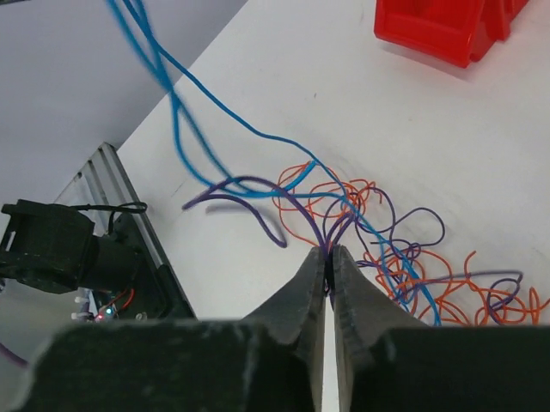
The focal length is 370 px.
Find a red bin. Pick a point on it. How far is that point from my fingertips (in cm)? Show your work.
Where the fingertips would meet: at (324, 249), depth ≈ 14.9 cm
Red bin: at (449, 29), depth ≈ 32.8 cm
Ahead = object depth - fingertip depth = 32.8 - 14.9 = 17.9 cm
Right of the fingertips ≈ 11.1 cm
Down from the fingertips ≈ -17.5 cm
Total distance = sqrt(ahead^2 + right^2 + down^2) = sqrt(17.9^2 + 11.1^2 + (-17.5)^2) = 27.4 cm
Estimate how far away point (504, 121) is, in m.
0.319
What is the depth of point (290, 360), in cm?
4.2
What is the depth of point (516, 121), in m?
0.314
